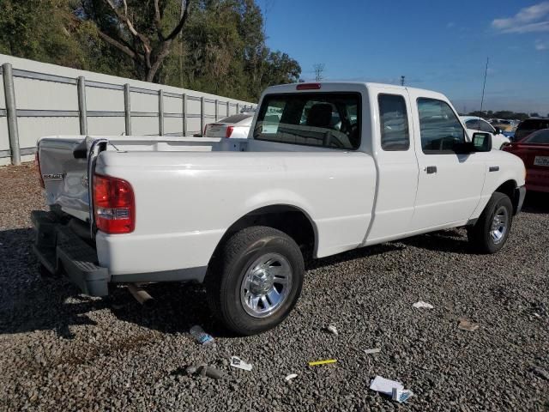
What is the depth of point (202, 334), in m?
3.332
